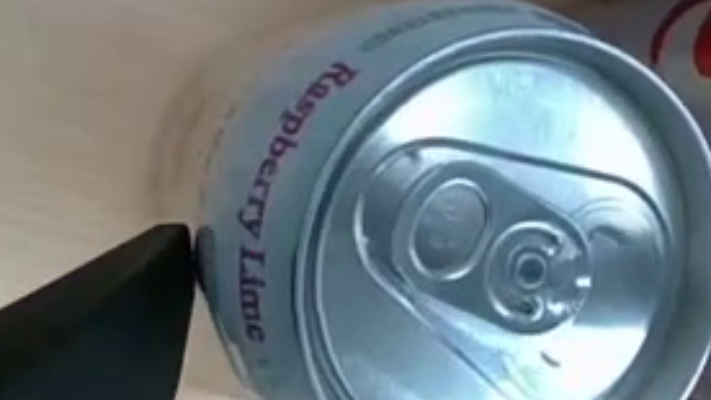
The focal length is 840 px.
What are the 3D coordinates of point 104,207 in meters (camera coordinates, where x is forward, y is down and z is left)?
(0.197, 0.001, 0.057)

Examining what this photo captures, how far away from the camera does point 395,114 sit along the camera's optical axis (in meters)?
0.090

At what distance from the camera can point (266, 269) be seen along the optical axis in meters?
0.093

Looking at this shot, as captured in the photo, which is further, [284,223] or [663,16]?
[663,16]

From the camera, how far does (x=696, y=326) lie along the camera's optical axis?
0.342 ft

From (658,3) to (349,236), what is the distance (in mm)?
106

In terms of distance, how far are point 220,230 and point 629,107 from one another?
0.051 m

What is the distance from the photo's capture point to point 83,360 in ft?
0.265

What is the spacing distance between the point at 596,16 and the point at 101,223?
12.4 centimetres

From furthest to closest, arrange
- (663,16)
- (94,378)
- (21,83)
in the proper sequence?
(21,83), (663,16), (94,378)

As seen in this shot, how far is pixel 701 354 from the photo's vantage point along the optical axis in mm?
105

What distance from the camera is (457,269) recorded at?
0.310 feet

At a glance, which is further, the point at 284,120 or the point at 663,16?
the point at 663,16

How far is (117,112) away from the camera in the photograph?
0.195m

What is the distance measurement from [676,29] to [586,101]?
2.57 inches

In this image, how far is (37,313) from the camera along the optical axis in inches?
3.22

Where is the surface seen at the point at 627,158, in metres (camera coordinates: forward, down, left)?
(0.100, -0.005, -0.033)
